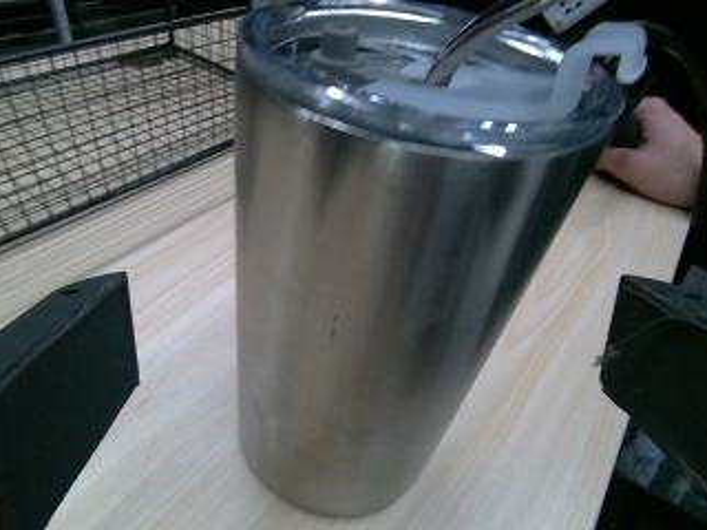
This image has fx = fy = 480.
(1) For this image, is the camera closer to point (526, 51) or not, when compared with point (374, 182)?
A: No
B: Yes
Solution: A
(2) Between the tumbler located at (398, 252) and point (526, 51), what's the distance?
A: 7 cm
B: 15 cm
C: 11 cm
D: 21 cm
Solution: A
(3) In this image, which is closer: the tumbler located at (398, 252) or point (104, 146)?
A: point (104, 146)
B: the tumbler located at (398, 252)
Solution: B
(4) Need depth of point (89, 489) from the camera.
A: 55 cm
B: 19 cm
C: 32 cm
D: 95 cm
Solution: B
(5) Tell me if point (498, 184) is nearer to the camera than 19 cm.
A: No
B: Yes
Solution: B
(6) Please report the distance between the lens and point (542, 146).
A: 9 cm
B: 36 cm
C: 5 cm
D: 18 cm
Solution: A
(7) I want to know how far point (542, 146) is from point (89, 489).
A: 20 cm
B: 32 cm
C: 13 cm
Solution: A
